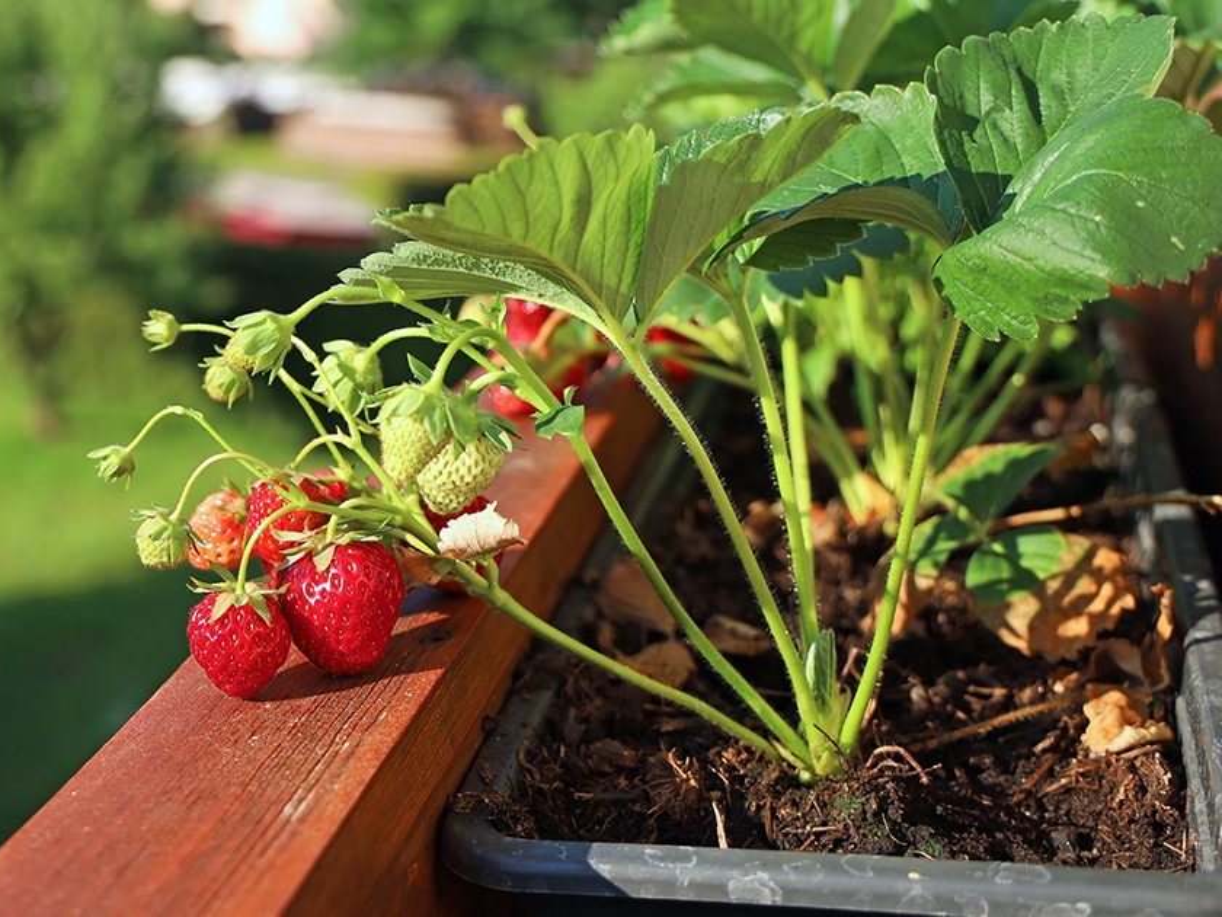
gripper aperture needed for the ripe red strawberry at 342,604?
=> 3.0 cm.
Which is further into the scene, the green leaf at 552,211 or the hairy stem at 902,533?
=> The hairy stem.
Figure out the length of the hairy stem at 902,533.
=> 11.3 cm.
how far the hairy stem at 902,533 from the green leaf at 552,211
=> 13.7 cm.
